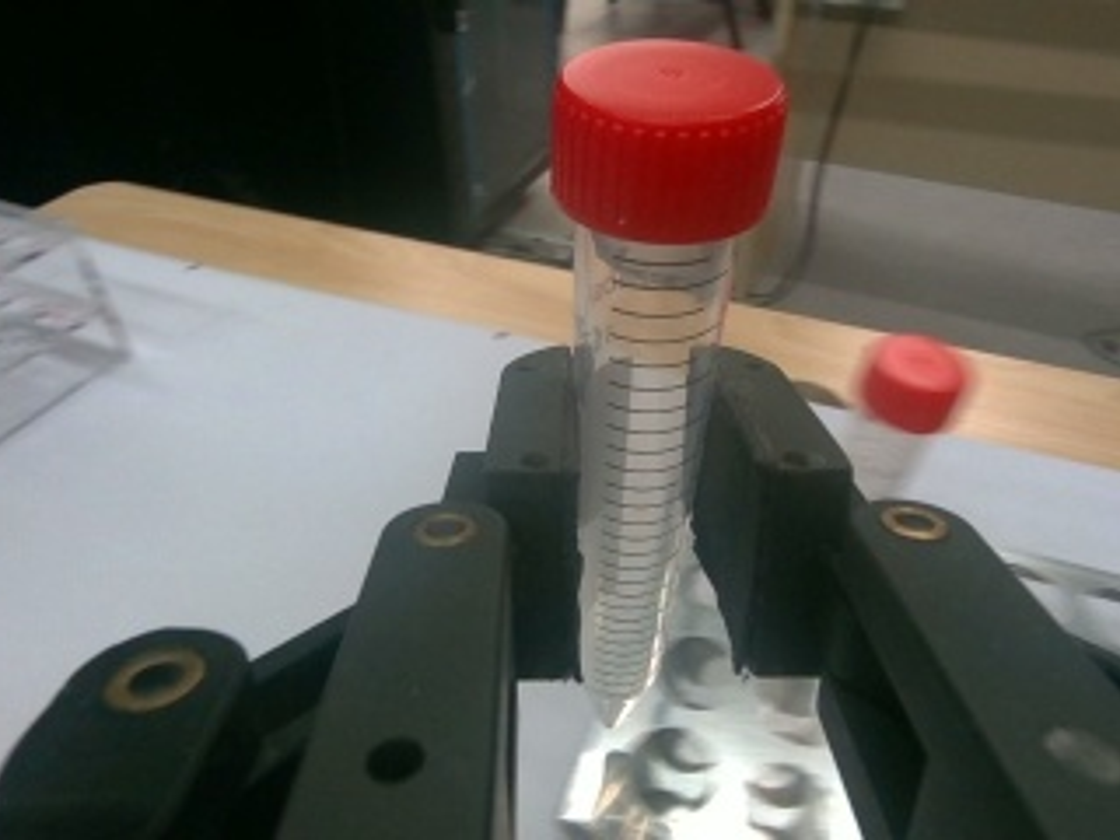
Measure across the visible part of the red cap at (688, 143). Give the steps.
Actual size ≈ 1.7 cm
Edge pixels: (555, 133), (778, 151)
Apparent size = √((778 − 555)² + (151 − 133)²) = 224 px
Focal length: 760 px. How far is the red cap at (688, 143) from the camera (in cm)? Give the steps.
Depth = focal length × actual size / apparent size = 760 × 1.7 / 224 = 5.8 cm
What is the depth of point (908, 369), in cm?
15.2
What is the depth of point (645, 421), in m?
0.077
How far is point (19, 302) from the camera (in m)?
0.352
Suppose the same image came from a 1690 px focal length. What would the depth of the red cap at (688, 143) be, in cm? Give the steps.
Depth = focal length × actual size / apparent size = 1690 × 1.7 / 224 = 12.8 cm
